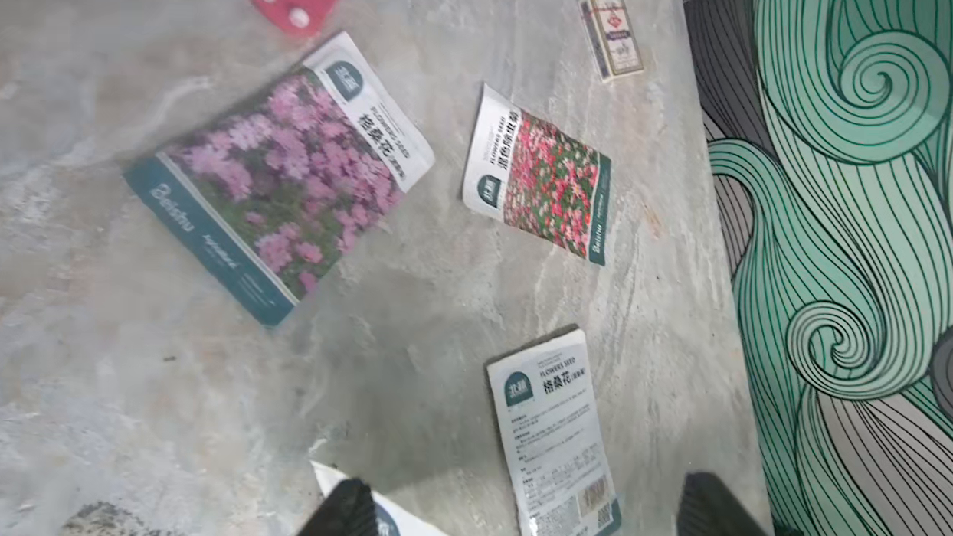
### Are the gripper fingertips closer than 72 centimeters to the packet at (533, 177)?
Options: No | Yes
Yes

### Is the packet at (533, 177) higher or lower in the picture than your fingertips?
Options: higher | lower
higher

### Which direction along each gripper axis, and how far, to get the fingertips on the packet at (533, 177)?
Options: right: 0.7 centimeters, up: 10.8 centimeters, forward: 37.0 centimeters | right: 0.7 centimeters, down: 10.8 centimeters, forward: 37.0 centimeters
right: 0.7 centimeters, down: 10.8 centimeters, forward: 37.0 centimeters

